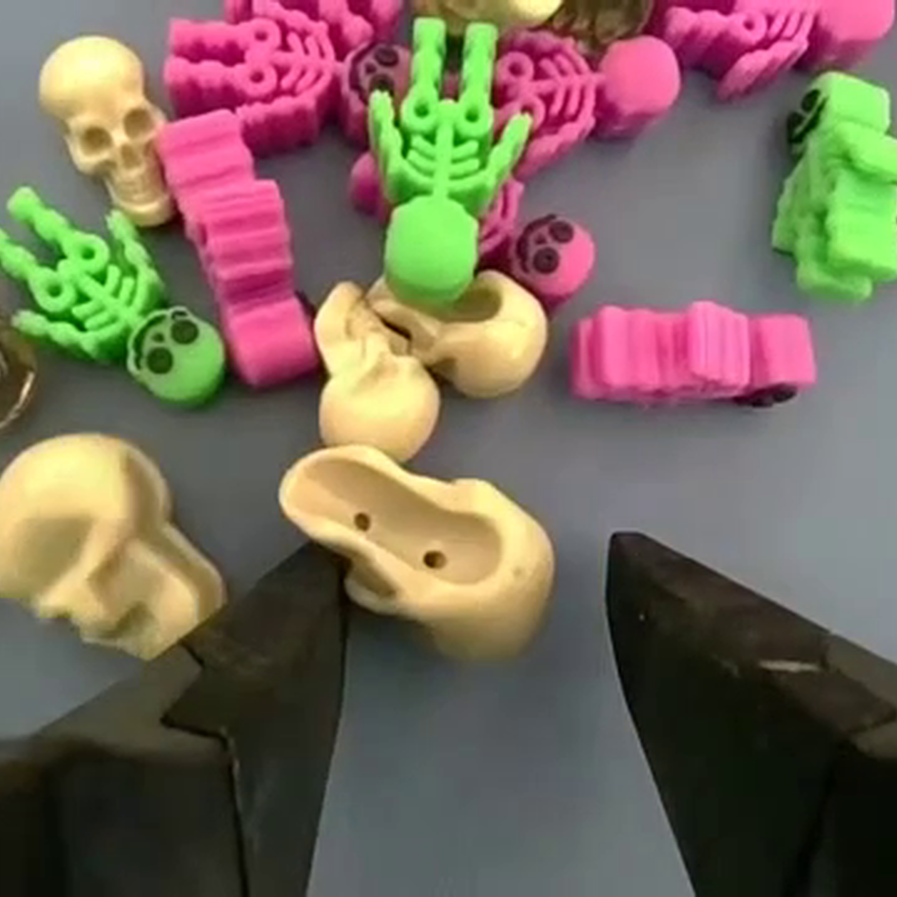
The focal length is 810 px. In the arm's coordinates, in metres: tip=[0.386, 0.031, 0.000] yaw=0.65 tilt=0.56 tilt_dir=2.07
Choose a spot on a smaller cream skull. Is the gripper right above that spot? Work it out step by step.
Smaller cream skull: pixel (90, 75)
Going straight down, the gripper lands at: (471, 582)
Gap right in the picture ≈ -0.050 m
Gap up in the picture ≈ 0.061 m
Picture right, in the arm's axes = (cos(yaw), sin(yaw)) = (cos(0.65), sin(0.65)) = (0.796, 0.605)
Picture up, in the arm's axes = (-sin(yaw), cos(yaw)) = (-0.605, 0.796)
Move = gap right * picture right + gap up * picture up = -0.050 * (0.796, 0.605) + 0.061 * (-0.605, 0.796) = (-0.077, 0.018) m
Goal = tip + move = (0.386, 0.031) + (-0.077, 0.018) = (0.309, 0.049) m
Distance to move = sqrt((-0.077)^2 + 0.018^2) = 0.079 m
Lined up (within 0.02 m)? 0.079 >= 0.02, so no
